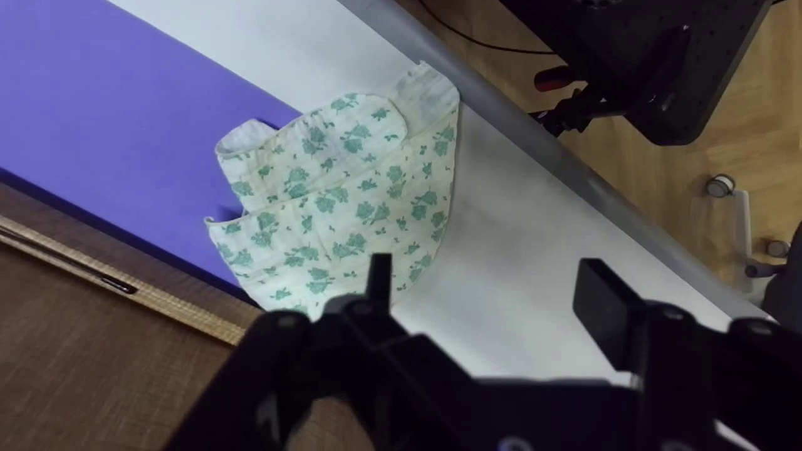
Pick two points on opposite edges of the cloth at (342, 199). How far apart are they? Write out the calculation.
Physical span ≈ 20.8 cm
Edges: (214, 242), (453, 163)
Span in the image = √((453 - 214)² + (242 - 163)²) = 252 px
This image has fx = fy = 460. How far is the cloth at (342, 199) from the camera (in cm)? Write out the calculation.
Depth = focal length · physical span / span in the image = 460 · 20.8 / 252 = 38.0 cm
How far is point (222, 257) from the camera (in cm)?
35.2
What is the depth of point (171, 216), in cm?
34.0
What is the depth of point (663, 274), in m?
0.51
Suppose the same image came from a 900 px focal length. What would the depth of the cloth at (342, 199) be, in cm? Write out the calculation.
Depth = focal length · physical span / span in the image = 900 · 20.8 / 252 = 74.3 cm
